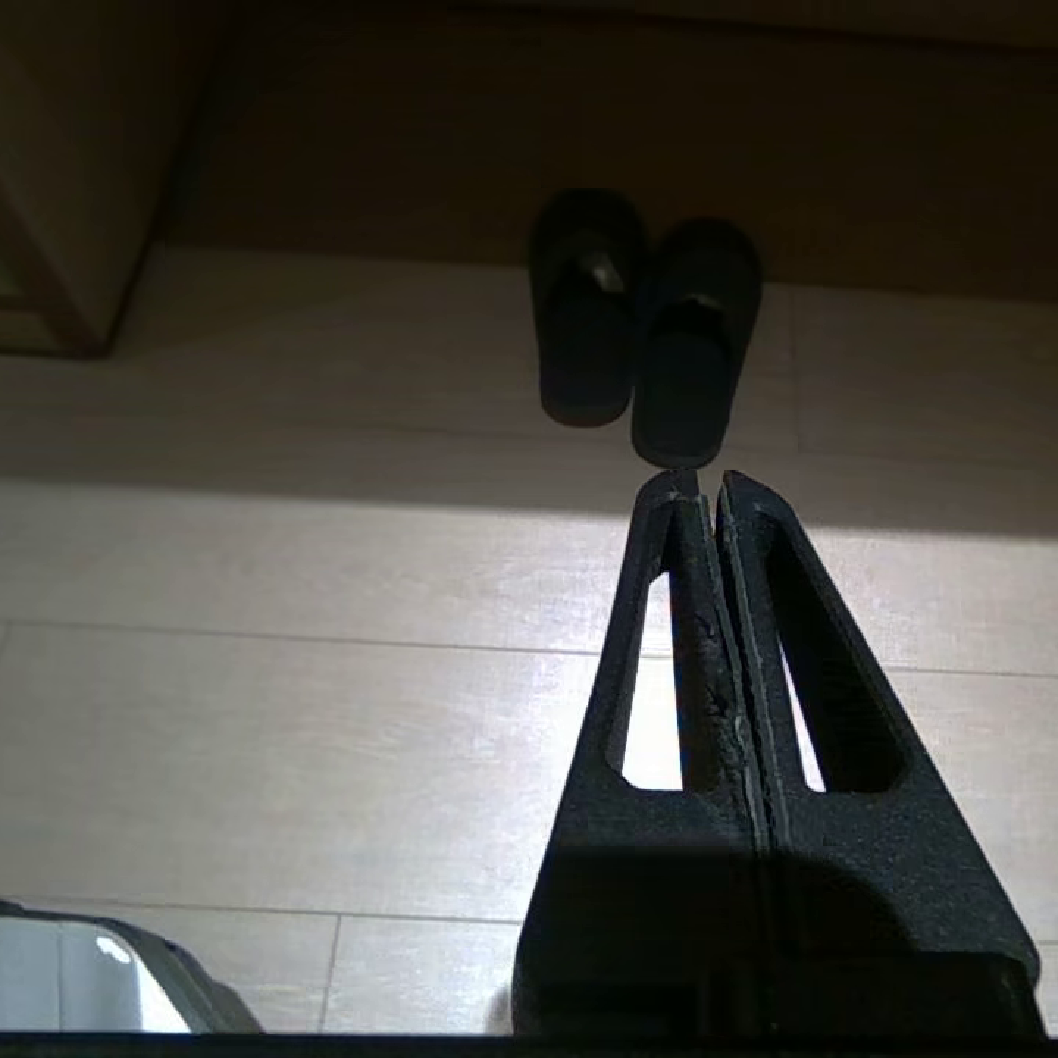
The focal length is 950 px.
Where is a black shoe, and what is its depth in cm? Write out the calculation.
Location: (585, 240)
Endpoints: (533, 303), (636, 311)
Size in pixels = √((636 − 533)² + (311 − 303)²) = 103 px
Real size ≈ 9.5 cm
Distance from the camera = focal length × real size ÷ size in pixels = 950 × 9.5 ÷ 103 = 87.6 cm
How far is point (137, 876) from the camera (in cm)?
64.4
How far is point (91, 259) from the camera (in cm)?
78.9
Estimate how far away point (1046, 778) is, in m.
0.707
